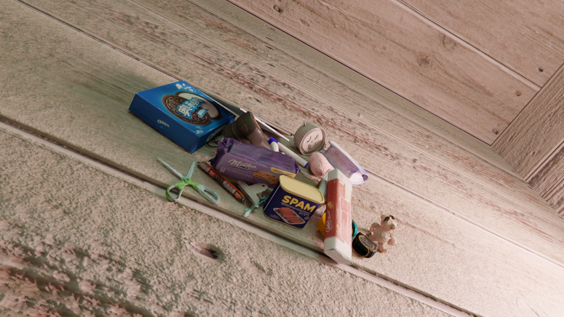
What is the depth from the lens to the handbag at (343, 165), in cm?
134.3
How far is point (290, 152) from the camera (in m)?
1.240
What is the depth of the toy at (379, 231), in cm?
106.0
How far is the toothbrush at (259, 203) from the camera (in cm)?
93.9
